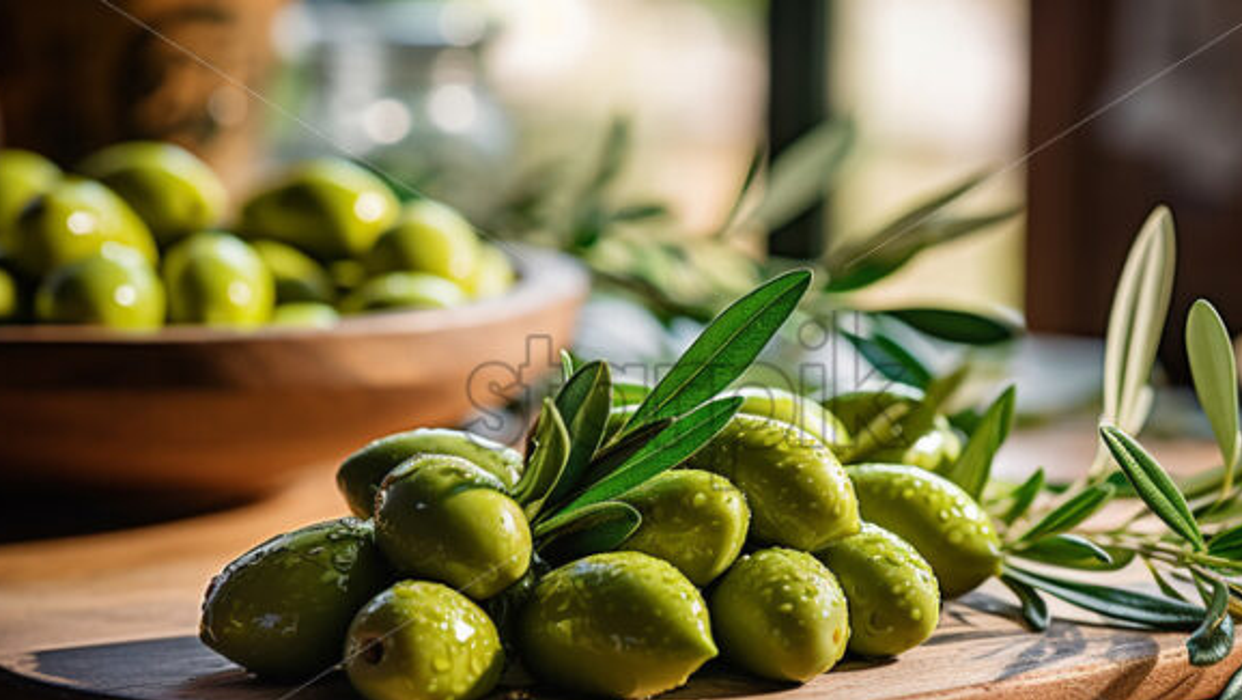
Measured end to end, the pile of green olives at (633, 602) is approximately 11.2 centimetres.
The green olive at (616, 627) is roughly 2.0 centimetres across.
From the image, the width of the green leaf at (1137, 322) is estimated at 0.9 centimetres.
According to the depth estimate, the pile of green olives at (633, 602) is 31.0 centimetres from the camera.
